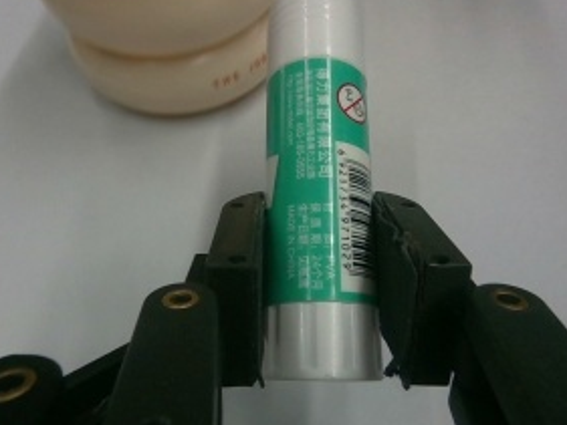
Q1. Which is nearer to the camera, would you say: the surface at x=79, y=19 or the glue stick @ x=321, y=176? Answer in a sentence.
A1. Measured from the camera, the closer of the surface at x=79, y=19 and the glue stick @ x=321, y=176 is the glue stick @ x=321, y=176.

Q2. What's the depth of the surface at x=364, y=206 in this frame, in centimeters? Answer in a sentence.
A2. The surface at x=364, y=206 appears at a camera distance of 8.4 cm.

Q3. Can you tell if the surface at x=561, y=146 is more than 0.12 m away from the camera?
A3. Yep.

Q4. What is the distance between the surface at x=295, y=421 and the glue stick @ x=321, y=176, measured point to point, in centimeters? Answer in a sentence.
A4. Measured point to point, the surface at x=295, y=421 and the glue stick @ x=321, y=176 are 9.1 cm apart.

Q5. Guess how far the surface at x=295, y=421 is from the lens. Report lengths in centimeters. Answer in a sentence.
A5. In camera coordinates, the surface at x=295, y=421 has a depth of 13.7 cm.

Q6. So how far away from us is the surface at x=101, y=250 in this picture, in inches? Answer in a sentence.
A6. From the lens, the surface at x=101, y=250 is about 6.6 in away.

